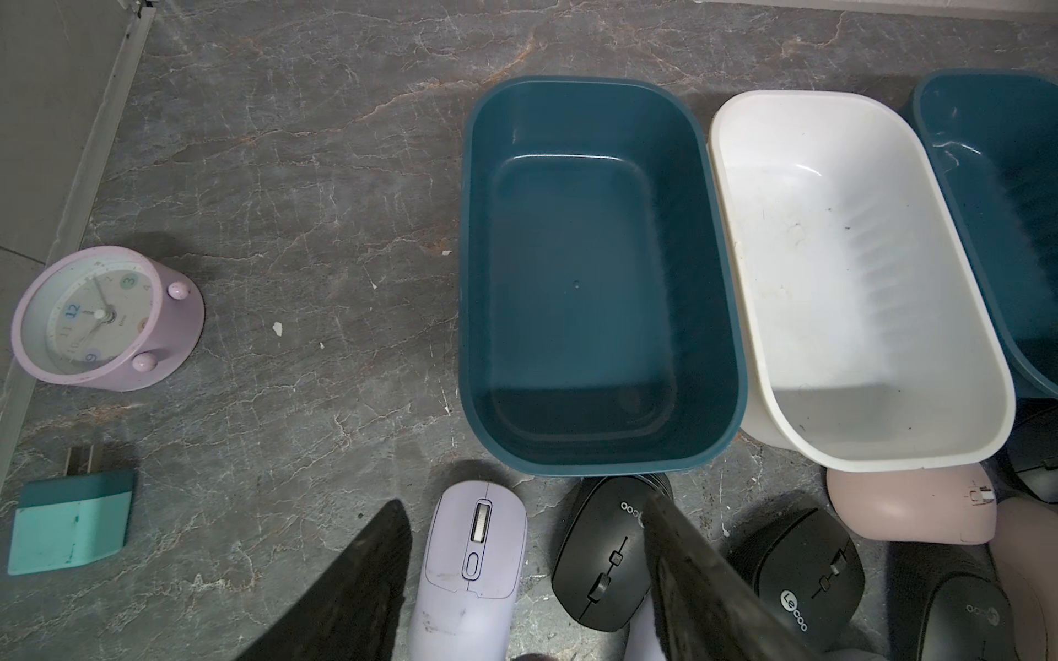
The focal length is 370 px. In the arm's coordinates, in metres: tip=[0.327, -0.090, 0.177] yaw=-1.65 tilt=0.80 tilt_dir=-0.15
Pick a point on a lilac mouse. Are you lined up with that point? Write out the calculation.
Lilac mouse: at (479, 529)
Spot straight below the gripper: (511, 480)
Error right in the image ≈ -0.019 m
Error up in the image ≈ -0.023 m
Image right, in the arm's axes = (cos(yaw), sin(yaw)) = (cos(-1.65), sin(-1.65)) = (-0.079, -0.997)
Image up, in the arm's axes = (-sin(yaw), cos(yaw)) = (0.997, -0.079)
Move = error right × image right + error up × image up = -0.019 × (-0.079, -0.997) + (-0.023) × (0.997, -0.079) = (-0.021, 0.021) m
New position = tip + move = (0.327, -0.090) + (-0.021, 0.021) = (0.306, -0.069) m
Length of the move = √((-0.021)² + 0.021²) = 0.030 m
Lined up (within 0.02 m)? 0.030 ≥ 0.02, so no
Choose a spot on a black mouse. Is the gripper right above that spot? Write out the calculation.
Black mouse: at (799, 563)
Spot straight below the gripper: (511, 480)
Error right in the image ≈ 0.174 m
Error up in the image ≈ -0.044 m
Image right, in the arm's axes = (cos(yaw), sin(yaw)) = (cos(-1.65), sin(-1.65)) = (-0.079, -0.997)
Image up, in the arm's axes = (-sin(yaw), cos(yaw)) = (0.997, -0.079)
Move = error right × image right + error up × image up = 0.174 × (-0.079, -0.997) + (-0.044) × (0.997, -0.079) = (-0.058, -0.170) m
New position = tip + move = (0.327, -0.090) + (-0.058, -0.170) = (0.269, -0.260) m
Length of the move = √((-0.058)² + (-0.170)²) = 0.180 m
Lined up (within 0.02 m)? 0.180 ≥ 0.02, so no
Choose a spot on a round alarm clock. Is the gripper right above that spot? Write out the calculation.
Round alarm clock: at (108, 315)
Spot straight below the gripper: (511, 480)
Error right in the image ≈ -0.259 m
Error up in the image ≈ 0.095 m
Image right, in the arm's axes = (cos(yaw), sin(yaw)) = (cos(-1.65), sin(-1.65)) = (-0.079, -0.997)
Image up, in the arm's axes = (-sin(yaw), cos(yaw)) = (0.997, -0.079)
Move = error right × image right + error up × image up = -0.259 × (-0.079, -0.997) + 0.095 × (0.997, -0.079) = (0.115, 0.251) m
New position = tip + move = (0.327, -0.090) + (0.115, 0.251) = (0.442, 0.161) m
Length of the move = √(0.115² + 0.251²) = 0.276 m
Lined up (within 0.02 m)? 0.276 ≥ 0.02, so no
